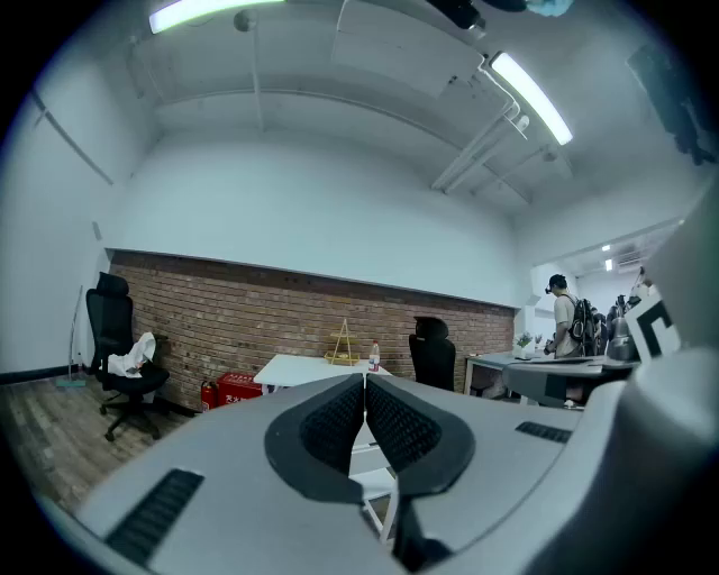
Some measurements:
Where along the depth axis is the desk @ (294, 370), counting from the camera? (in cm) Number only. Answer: 93
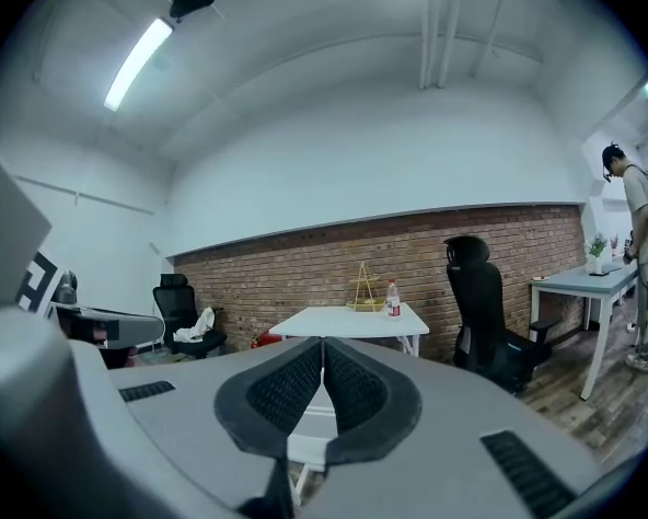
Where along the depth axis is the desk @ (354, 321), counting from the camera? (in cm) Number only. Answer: 89
